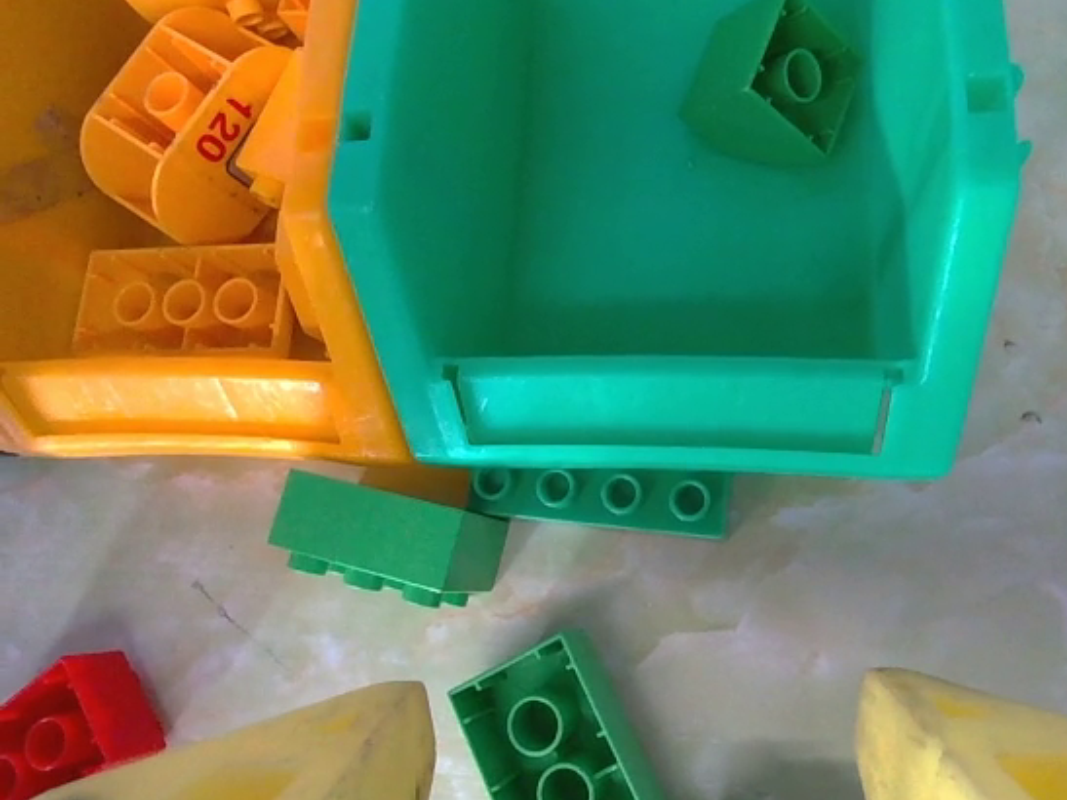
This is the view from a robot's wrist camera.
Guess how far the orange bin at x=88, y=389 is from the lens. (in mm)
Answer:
Roughly 186 millimeters.
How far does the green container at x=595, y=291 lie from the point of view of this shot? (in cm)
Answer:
That's 21.1 centimeters.
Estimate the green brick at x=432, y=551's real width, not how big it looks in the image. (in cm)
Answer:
My estimate is 2.3 centimeters.
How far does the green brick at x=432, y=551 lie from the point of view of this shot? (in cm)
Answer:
Looks like 17.5 centimeters.
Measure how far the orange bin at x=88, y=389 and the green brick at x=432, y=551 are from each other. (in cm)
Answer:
That's roughly 9.6 centimeters.
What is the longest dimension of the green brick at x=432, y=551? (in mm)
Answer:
Around 55 millimeters, longest side.
